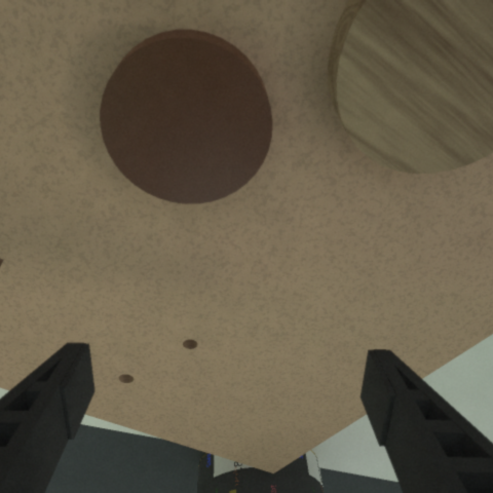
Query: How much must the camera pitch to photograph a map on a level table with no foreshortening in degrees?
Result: 38
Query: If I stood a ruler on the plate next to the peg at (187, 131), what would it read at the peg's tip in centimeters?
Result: 0.7
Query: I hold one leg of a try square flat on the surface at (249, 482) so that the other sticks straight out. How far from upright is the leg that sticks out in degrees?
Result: 90
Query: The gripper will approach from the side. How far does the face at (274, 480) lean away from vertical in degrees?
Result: 0
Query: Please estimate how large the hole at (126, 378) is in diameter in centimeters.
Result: 0.5
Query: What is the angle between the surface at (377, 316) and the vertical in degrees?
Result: 90
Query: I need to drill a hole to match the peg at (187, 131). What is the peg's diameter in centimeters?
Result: 3.4
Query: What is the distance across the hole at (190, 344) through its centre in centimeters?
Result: 0.5
